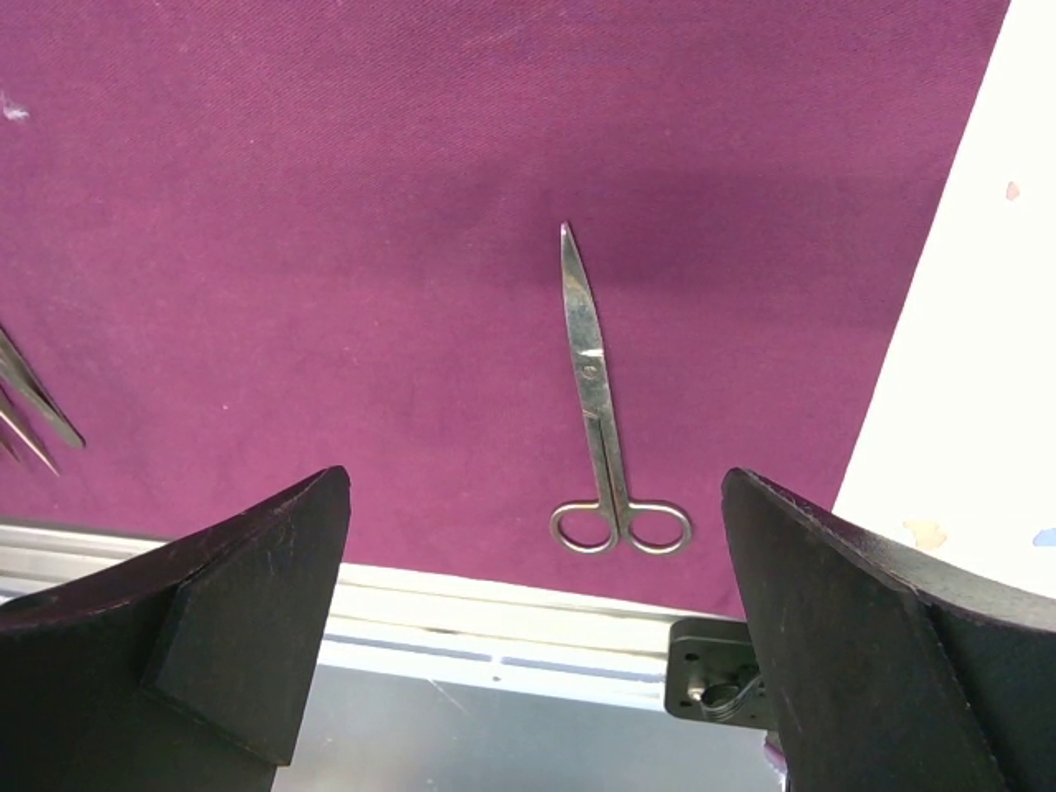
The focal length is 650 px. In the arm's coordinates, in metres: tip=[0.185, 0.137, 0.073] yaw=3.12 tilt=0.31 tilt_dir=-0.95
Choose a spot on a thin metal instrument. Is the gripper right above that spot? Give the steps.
Thin metal instrument: at (614, 504)
Spot straight below the gripper: (576, 345)
Gap right in the image ~ 0.016 m
Gap up in the image ~ -0.068 m
Image right, in the arm's axes = (cos(yaw), sin(yaw)) = (cos(3.12), sin(3.12)) = (-1.000, 0.022)
Image up, in the arm's axes = (-sin(yaw), cos(yaw)) = (-0.022, -1.000)
Move = gap right * image right + gap up * image up = 0.016 * (-1.000, 0.022) + (-0.068) * (-0.022, -1.000) = (-0.015, 0.068) m
New position = tip + move = (0.185, 0.137) + (-0.015, 0.068) = (0.170, 0.205) m
Length of the move = sqrt((-0.015)**2 + 0.068**2) = 0.070 m
Lined up (within 0.02 m)? 0.070 >= 0.02, so no
